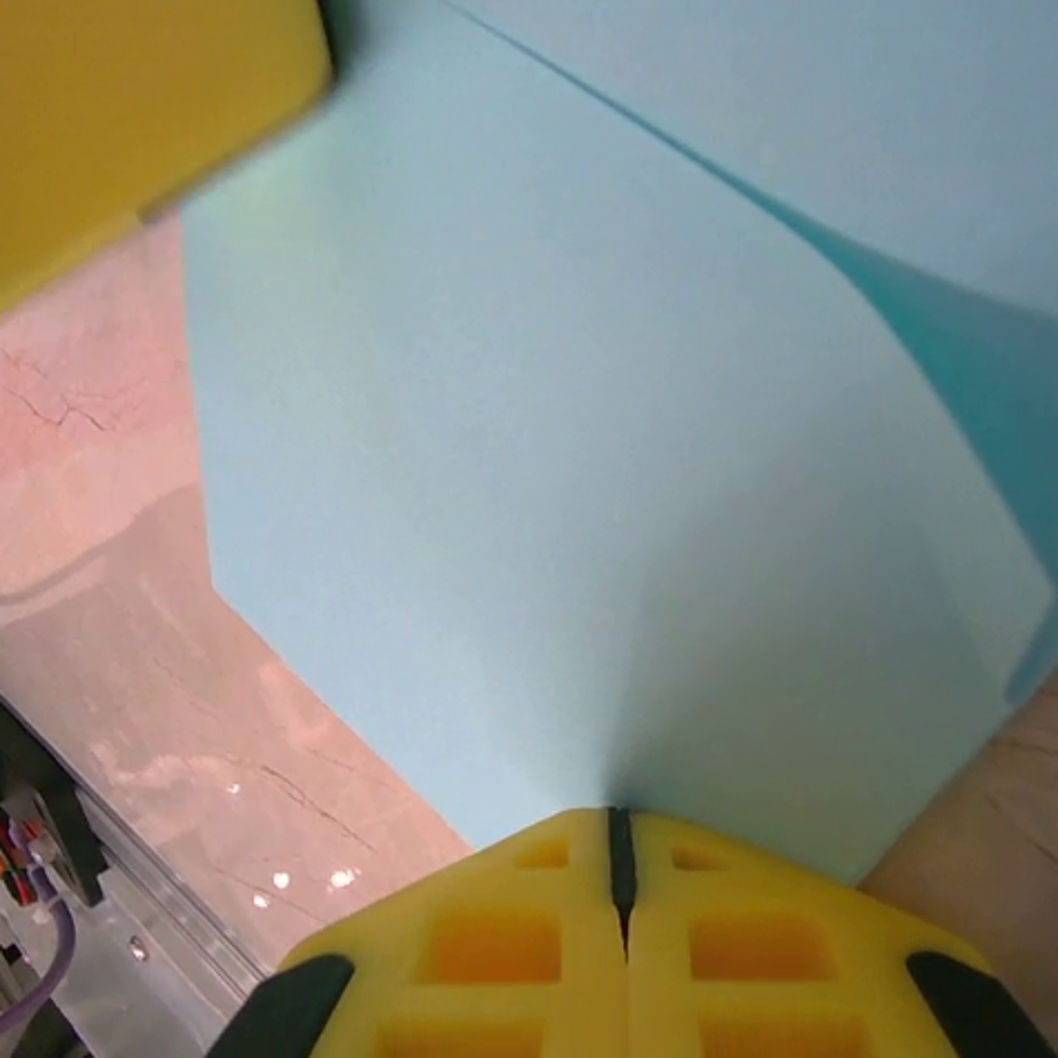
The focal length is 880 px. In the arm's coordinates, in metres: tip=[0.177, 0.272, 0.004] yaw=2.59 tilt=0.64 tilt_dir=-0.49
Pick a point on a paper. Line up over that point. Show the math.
Paper: pixel (582, 479)
Where the gripper would land: (636, 851)
Offset right in the picture ≈ -0.004 m
Offset up in the picture ≈ 0.043 m
Picture right, in the arm's axes = (cos(yaw), sin(yaw)) = (cos(2.59), sin(2.59)) = (-0.852, 0.524)
Picture up, in the arm's axes = (-sin(yaw), cos(yaw)) = (-0.524, -0.852)
Move = offset right × picture right + offset up × picture up = -0.004 × (-0.852, 0.524) + 0.043 × (-0.524, -0.852) = (-0.019, -0.039) m
New position = tip + move = (0.177, 0.272) + (-0.019, -0.039) = (0.158, 0.233) m
Length of the move = √((-0.019)² + (-0.039)²) = 0.043 m
Lined up before moving (within 0.02 m)? 0.043 ≥ 0.02, so no
